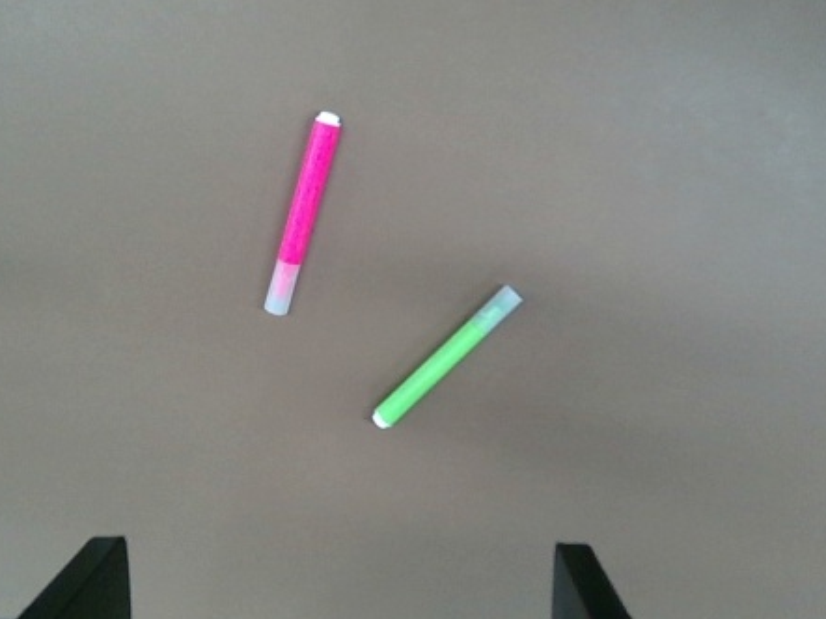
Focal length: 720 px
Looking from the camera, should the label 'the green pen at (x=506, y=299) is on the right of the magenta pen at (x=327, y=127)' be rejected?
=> no
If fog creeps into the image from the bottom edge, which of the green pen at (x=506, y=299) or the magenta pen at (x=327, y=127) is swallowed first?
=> the green pen
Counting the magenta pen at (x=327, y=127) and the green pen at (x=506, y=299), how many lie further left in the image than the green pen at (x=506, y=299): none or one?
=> one
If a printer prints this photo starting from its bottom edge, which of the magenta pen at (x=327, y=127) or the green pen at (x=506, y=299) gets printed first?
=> the green pen
